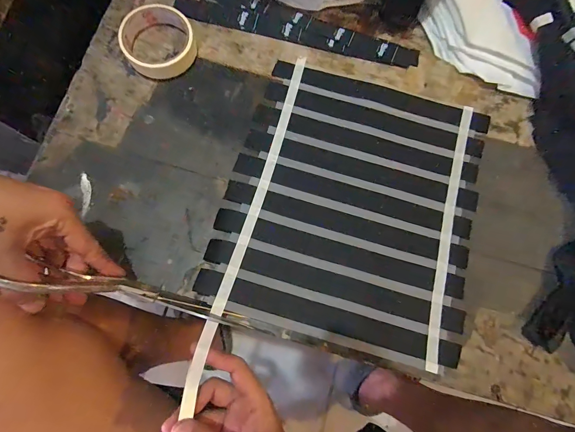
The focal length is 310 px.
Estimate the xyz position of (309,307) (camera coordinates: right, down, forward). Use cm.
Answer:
(2.7, 11.5, 39.0)

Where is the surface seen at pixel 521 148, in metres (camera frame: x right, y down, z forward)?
(0.300, -0.086, 0.397)

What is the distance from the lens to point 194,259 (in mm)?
349

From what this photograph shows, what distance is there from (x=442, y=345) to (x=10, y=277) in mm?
402

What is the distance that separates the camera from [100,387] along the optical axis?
1.075 feet

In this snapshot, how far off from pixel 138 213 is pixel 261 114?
19.3 centimetres

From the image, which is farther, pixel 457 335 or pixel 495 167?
pixel 495 167

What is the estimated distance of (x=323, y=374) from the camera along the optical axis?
0.685 m

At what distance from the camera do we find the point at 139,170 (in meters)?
0.375

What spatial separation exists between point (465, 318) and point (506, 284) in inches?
2.63

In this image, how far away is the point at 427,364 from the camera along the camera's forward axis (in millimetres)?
327

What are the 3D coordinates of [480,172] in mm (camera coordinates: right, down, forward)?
(245, -55, 393)

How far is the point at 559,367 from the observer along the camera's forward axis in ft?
1.090

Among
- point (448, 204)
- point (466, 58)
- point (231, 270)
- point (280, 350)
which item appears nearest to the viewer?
point (231, 270)

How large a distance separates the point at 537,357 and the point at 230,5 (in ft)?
1.871

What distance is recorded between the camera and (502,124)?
406 millimetres

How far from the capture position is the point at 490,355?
0.333 meters

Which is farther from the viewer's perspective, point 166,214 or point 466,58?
point 466,58

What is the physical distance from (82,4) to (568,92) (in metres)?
0.705

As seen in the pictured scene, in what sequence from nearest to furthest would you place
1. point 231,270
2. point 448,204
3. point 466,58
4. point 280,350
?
point 231,270 < point 448,204 < point 466,58 < point 280,350

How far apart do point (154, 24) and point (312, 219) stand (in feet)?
1.101

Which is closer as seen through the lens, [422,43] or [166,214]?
[166,214]

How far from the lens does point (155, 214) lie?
36.3 centimetres
